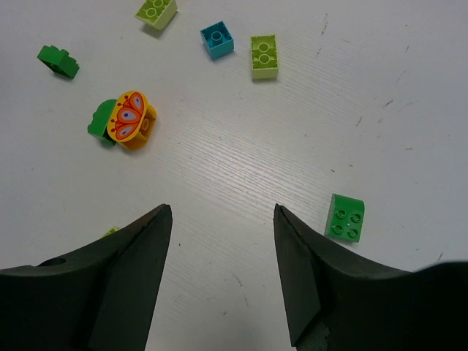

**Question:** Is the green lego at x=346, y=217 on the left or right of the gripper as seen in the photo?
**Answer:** Right.

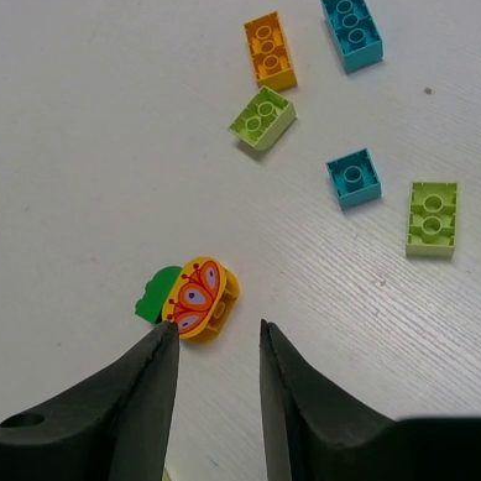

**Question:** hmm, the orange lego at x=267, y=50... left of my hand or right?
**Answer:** Right.

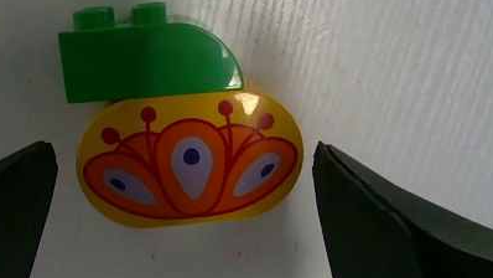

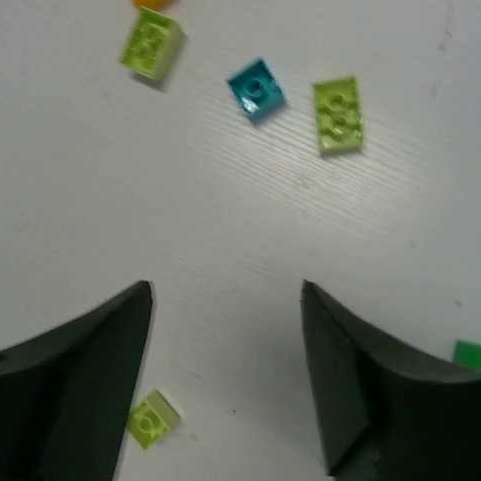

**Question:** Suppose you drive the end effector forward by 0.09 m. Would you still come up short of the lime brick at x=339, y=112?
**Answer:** Yes.

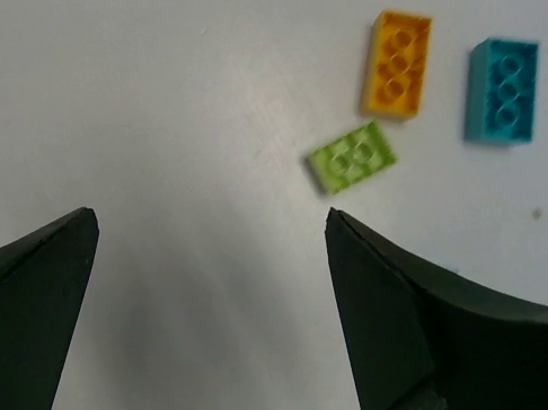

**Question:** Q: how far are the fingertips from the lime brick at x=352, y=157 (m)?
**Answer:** Approx. 0.149 m.

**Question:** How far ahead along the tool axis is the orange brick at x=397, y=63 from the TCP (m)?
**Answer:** Approx. 0.145 m.

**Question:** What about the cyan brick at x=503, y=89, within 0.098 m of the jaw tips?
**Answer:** No.

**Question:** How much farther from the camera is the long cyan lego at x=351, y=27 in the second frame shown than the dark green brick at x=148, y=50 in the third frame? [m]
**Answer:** 0.256 m.

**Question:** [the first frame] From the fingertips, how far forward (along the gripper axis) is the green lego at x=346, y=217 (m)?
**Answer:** Approx. 0.076 m.

